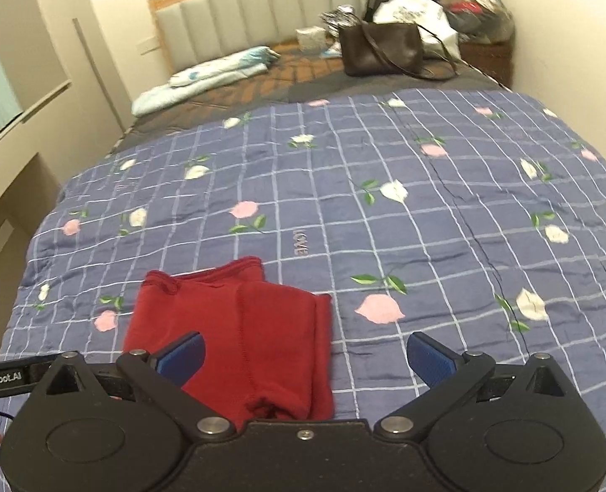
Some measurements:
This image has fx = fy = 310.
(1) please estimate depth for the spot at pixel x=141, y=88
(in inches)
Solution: It's 70.8 in away.
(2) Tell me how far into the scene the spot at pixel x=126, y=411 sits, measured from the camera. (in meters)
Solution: About 0.053 m.
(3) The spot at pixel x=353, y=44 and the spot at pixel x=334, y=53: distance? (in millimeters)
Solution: That's roughly 297 mm.
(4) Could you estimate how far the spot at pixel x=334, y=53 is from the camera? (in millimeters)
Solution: 1179 mm, roughly.
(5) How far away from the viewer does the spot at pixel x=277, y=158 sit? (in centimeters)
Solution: I'd estimate 61.9 cm.
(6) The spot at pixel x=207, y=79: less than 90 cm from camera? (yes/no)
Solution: No.
